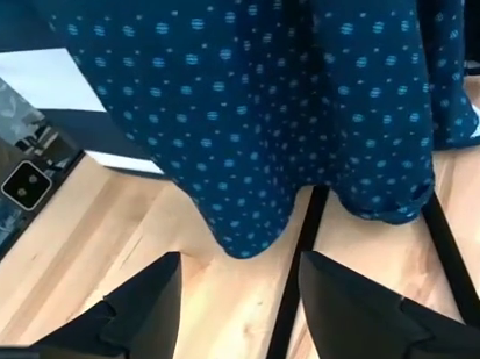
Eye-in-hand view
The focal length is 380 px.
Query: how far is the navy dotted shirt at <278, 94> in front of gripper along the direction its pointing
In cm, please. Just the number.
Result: 12.6
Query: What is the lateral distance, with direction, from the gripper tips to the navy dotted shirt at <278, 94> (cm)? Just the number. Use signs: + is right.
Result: 2.5
